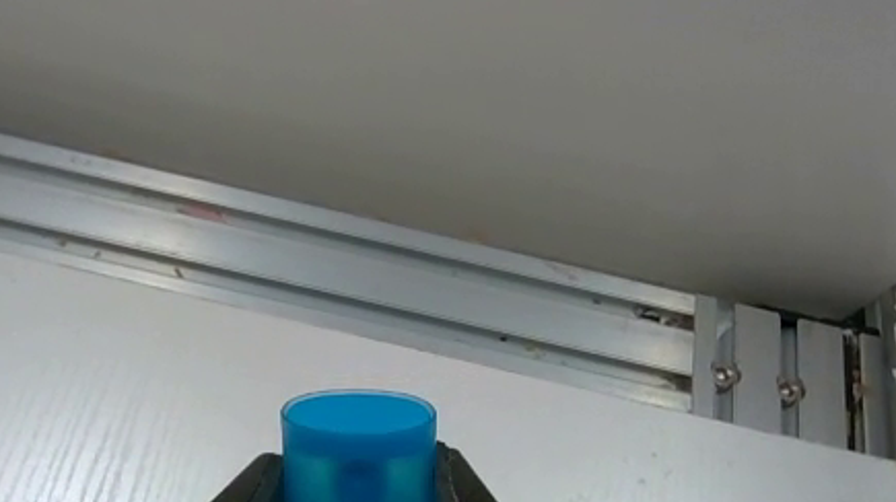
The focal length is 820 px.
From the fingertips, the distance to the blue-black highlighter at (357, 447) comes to 0.9 in.
